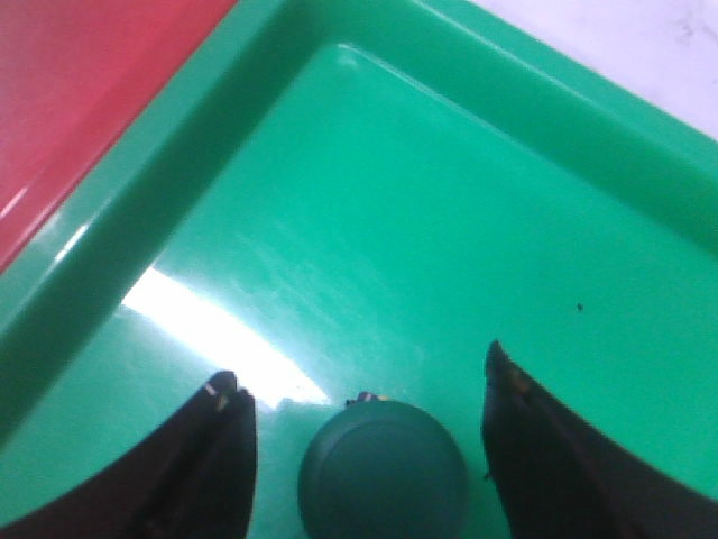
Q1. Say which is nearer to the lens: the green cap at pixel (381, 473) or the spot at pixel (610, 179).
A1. the green cap at pixel (381, 473)

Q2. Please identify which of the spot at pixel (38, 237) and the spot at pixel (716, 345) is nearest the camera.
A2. the spot at pixel (38, 237)

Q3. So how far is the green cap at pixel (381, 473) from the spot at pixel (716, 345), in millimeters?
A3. 162 millimeters

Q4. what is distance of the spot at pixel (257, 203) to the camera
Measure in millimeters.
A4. 221 millimeters

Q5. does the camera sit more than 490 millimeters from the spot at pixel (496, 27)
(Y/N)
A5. N

